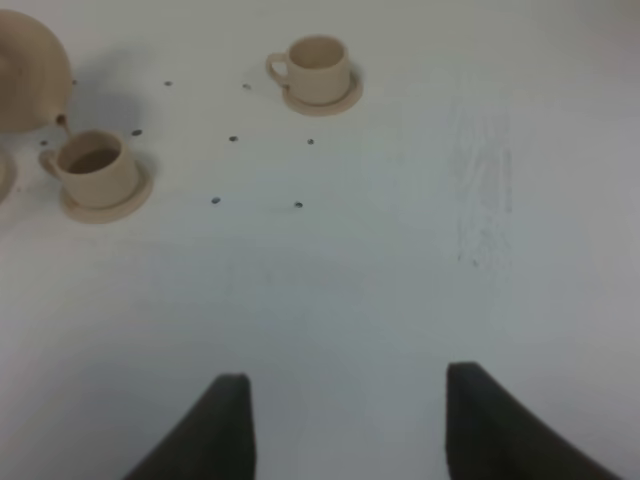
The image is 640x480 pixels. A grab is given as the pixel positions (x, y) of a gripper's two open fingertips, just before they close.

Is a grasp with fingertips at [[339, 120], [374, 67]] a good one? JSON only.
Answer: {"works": false, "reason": "slips"}

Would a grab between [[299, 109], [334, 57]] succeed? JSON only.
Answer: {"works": true}

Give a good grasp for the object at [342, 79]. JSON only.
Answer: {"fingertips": [[261, 94], [349, 53]]}

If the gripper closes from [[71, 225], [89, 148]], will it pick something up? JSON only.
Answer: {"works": true}

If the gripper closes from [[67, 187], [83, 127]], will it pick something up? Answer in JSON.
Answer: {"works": false, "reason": "finger_hits_object"}

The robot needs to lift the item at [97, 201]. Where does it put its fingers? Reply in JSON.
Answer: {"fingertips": [[53, 198], [142, 156]]}

